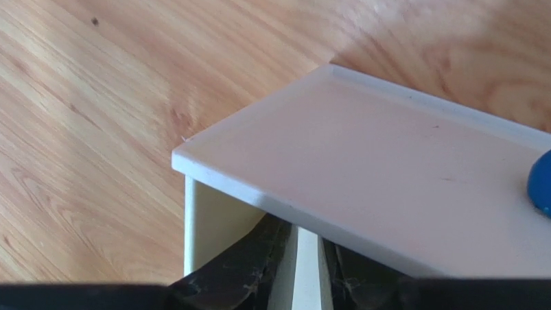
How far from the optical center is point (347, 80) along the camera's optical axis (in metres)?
0.143

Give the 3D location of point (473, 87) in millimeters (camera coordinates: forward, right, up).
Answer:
(127, 59, 20)

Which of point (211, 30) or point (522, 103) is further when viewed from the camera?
point (211, 30)

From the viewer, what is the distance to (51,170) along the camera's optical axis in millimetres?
265

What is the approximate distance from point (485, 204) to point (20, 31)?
0.225m

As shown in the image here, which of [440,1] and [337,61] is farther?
[337,61]

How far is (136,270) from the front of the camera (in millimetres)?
264

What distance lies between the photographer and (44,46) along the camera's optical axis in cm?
21.9

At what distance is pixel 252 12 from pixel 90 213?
0.169 m

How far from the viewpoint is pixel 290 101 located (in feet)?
0.432

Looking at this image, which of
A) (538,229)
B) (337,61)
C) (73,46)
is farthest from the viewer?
(73,46)

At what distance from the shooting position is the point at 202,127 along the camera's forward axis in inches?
7.43

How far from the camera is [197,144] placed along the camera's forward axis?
0.114m

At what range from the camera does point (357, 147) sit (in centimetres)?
11.4

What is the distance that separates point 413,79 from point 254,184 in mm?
66

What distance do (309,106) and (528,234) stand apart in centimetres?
6.6

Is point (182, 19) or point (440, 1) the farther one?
point (182, 19)

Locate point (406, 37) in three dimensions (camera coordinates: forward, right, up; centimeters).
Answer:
(13.1, 4.0, 3.5)

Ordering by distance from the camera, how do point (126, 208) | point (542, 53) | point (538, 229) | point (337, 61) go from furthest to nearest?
point (126, 208) → point (337, 61) → point (542, 53) → point (538, 229)

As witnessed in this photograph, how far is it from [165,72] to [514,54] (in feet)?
0.431

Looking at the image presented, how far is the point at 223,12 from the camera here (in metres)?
0.160

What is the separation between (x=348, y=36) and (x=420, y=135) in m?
0.042

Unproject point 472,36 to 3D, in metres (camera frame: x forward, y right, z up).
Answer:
(0.121, 0.056, 0.034)
